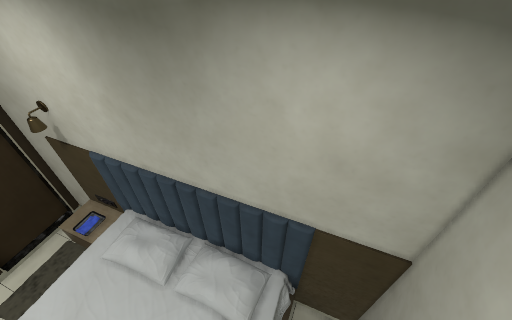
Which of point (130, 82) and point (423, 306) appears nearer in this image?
point (423, 306)

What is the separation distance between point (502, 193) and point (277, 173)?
845mm

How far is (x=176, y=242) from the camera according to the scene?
1999 millimetres

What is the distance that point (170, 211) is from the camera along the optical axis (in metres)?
2.00

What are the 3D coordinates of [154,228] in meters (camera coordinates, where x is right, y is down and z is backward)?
(-0.859, 0.580, -2.089)

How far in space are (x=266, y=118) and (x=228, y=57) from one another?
0.966ft

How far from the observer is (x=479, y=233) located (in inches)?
33.78

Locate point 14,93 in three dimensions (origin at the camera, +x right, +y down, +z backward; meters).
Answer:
(-1.814, -0.499, -1.854)

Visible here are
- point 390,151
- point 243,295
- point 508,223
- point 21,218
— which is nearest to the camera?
point 508,223

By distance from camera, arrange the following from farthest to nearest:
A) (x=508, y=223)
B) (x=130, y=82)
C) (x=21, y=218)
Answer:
1. (x=21, y=218)
2. (x=130, y=82)
3. (x=508, y=223)

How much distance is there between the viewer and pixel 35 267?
2.56 meters

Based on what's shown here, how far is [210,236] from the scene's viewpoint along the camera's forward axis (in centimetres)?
200.3

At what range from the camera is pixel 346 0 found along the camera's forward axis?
0.71 meters

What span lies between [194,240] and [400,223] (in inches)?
62.12

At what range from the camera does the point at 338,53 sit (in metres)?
0.81

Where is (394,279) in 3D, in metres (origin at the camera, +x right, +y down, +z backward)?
(0.816, 0.704, -1.455)

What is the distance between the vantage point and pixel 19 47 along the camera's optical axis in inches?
57.64

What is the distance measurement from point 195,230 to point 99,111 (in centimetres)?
112.1

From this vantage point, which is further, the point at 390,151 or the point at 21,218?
the point at 21,218

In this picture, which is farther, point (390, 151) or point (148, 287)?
point (148, 287)

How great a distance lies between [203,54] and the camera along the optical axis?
100.9 centimetres

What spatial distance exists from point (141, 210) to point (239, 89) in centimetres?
172.5

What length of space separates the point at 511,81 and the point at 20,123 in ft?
10.31
